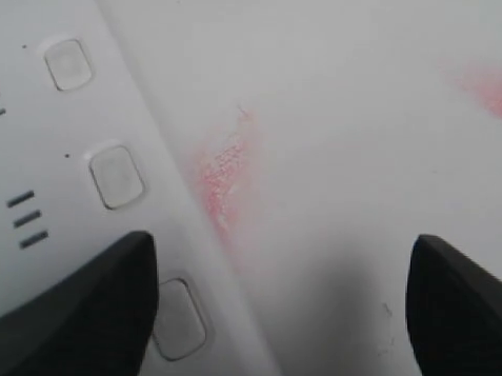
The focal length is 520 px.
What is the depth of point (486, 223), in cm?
15.8
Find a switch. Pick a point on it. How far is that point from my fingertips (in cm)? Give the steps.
Where the fingertips would meet: at (282, 300), depth ≈ 12.0 cm
Switch: at (116, 177), depth ≈ 14.2 cm
Ahead = object depth - fingertip depth = 14.2 - 12.0 = 2.2 cm
Right of the fingertips ≈ -4.5 cm
Down from the fingertips ≈ -2.7 cm
Straight-line distance = √(ahead² + right² + down²) = √(2.2² + (-4.5)² + (-2.7)²) = 5.7 cm
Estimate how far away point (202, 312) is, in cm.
12.7
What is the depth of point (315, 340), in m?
0.15
